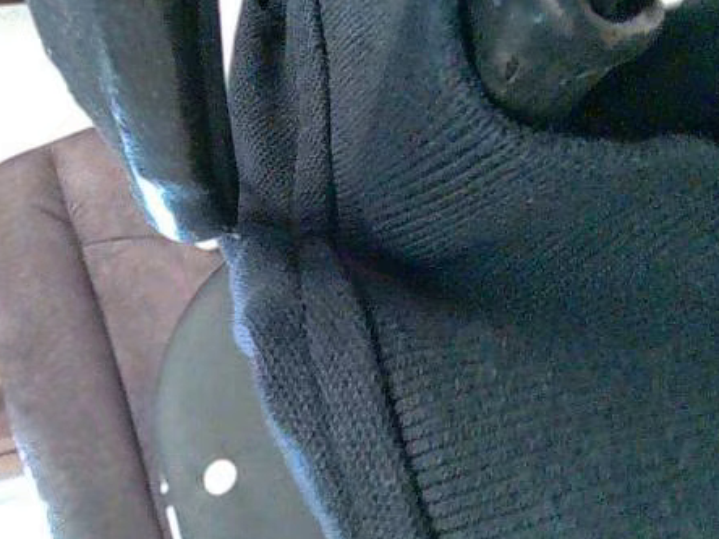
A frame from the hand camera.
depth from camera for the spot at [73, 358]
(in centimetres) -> I'd estimate 97.3 cm.
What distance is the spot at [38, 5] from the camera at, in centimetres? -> 6.1 cm.
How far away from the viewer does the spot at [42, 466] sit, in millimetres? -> Maybe 935 mm.
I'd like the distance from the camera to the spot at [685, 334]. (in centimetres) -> I'd say 7.2 cm.
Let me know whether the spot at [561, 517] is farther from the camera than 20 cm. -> No.
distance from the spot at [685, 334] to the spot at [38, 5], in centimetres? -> My estimate is 7.4 cm.
